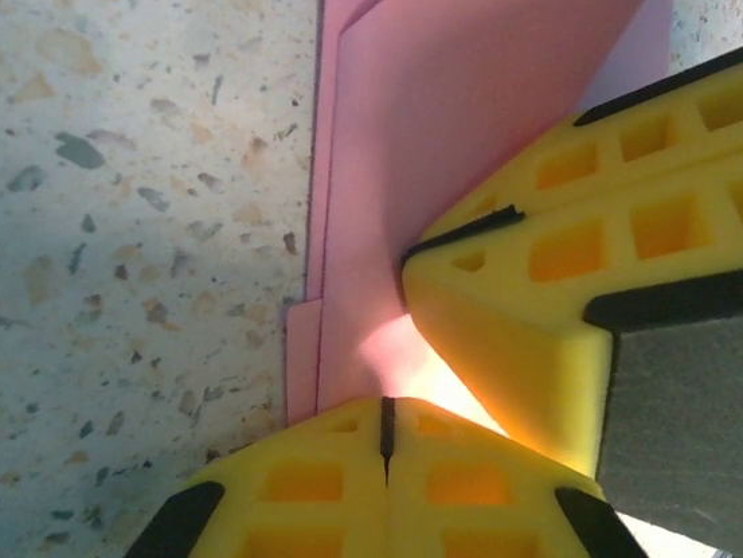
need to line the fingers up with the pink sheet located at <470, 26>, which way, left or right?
For the pink sheet located at <470, 26>, it's right.
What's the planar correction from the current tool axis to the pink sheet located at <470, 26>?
It's 1.3cm right and 6.4cm up.
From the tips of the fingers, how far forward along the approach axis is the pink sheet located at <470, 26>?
About 2.4cm.
